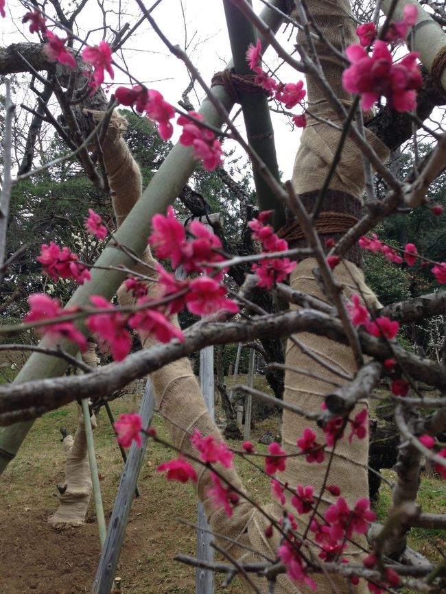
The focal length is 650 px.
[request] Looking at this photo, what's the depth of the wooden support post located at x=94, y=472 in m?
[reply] Close to 3.32 m.
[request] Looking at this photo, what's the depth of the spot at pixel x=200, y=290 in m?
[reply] Close to 1.35 m.
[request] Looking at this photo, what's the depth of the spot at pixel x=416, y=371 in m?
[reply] Close to 1.63 m.
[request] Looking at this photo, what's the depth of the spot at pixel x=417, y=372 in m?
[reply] Close to 1.63 m.
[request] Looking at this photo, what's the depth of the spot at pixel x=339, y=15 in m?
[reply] Close to 2.58 m.
